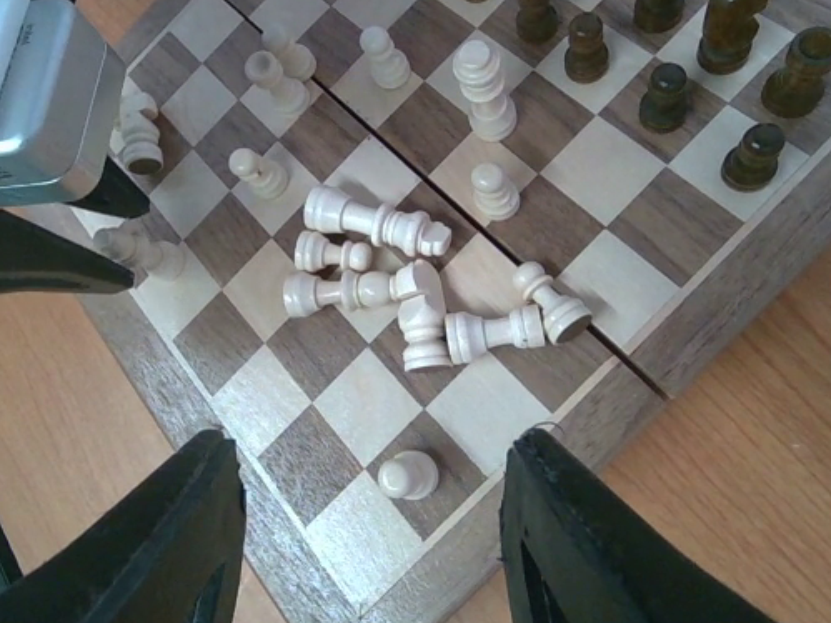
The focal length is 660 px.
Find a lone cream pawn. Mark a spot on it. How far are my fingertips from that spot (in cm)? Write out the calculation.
Where the fingertips would meet: at (370, 465), depth ≈ 9.5 cm
Lone cream pawn: at (405, 473), depth ≈ 21.2 cm
Ahead = object depth - fingertip depth = 21.2 - 9.5 = 11.7 cm
Right of the fingertips ≈ 1.3 cm
Down from the fingertips ≈ 4.4 cm
Distance = sqrt(ahead^2 + right^2 + down^2) = sqrt(11.7^2 + 1.3^2 + 4.4^2) = 12.6 cm
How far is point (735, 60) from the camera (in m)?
0.217
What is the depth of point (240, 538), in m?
0.094
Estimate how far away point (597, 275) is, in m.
0.219
